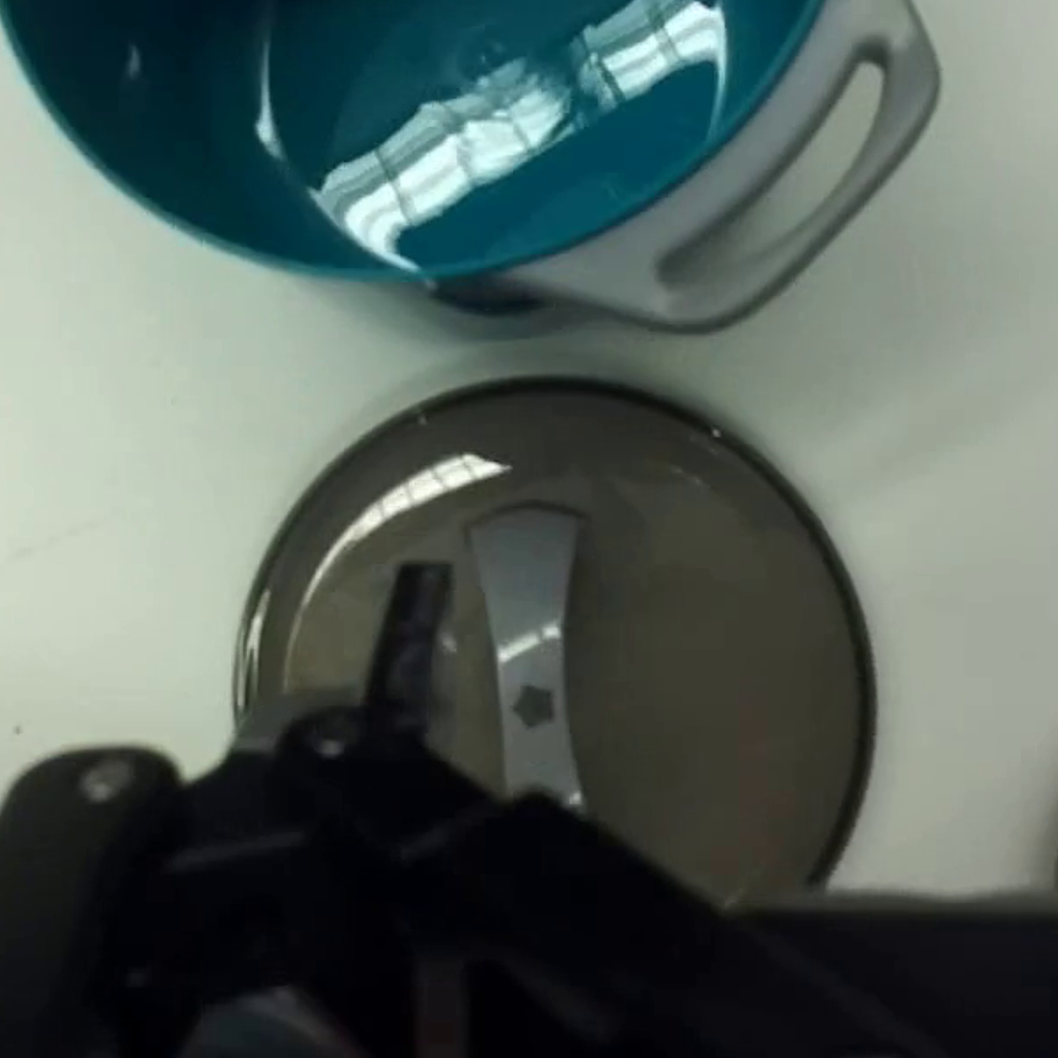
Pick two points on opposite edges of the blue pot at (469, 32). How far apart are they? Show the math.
Actual size ~ 11.4 cm
Edge pixels: (22, 67), (940, 67)
Size in pixels = 940 - 22 = 918 px
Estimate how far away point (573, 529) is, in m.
0.222
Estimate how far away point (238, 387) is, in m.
0.241
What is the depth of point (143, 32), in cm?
20.8
